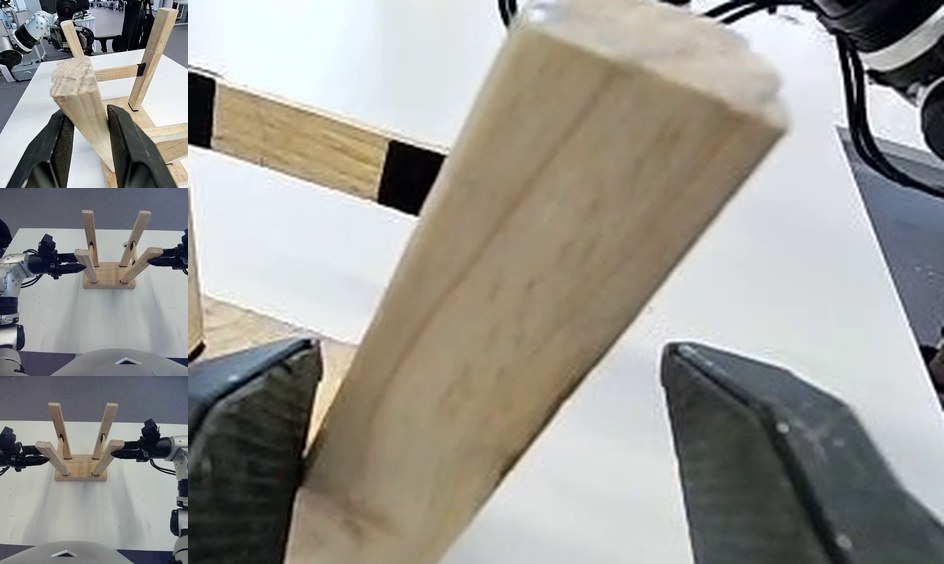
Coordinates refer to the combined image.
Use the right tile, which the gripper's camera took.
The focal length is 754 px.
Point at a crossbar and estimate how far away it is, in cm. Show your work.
Pixel: (299, 143)
Edge pixels: (268, 168), (291, 105)
Span in pixels = sqrt((291 - 268)**2 + (168 - 105)**2) = 67 px
Real span ~ 2.0 cm
Distance = focal length * real span / span in pixels = 754 * 2.0 / 67 = 22.5 cm
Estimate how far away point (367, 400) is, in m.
0.090
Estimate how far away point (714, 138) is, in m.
0.068
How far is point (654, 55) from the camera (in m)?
0.068
